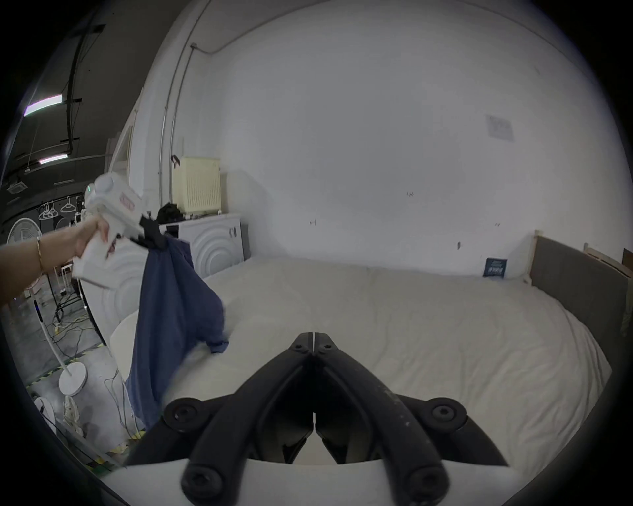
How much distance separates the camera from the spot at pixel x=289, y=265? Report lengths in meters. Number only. 1.141
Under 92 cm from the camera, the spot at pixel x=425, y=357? Yes.
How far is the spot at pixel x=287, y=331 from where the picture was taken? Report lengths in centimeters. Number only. 56.1
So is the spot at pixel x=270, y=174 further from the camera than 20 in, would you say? Yes.
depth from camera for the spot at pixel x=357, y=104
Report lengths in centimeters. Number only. 97.2
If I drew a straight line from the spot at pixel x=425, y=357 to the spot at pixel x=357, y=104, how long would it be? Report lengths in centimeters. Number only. 139.8
